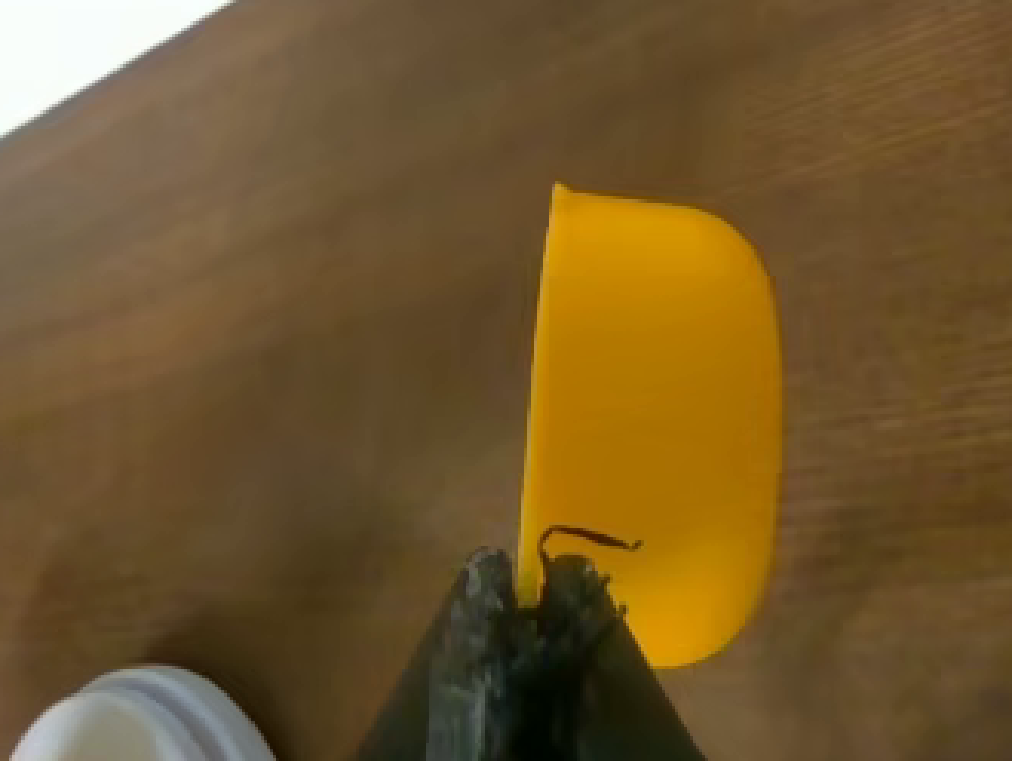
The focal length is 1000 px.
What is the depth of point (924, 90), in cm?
24.9
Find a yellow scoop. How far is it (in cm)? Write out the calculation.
Pixel: (654, 388)
Edges: (528, 420), (779, 439)
Apparent span = sqrt((779 - 528)^2 + (439 - 420)^2) = 252 px
Real span ≈ 3.0 cm
Depth = focal length * real span / apparent span = 1000 * 3.0 / 252 = 11.9 cm
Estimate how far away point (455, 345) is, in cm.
32.1
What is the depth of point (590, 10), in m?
0.31
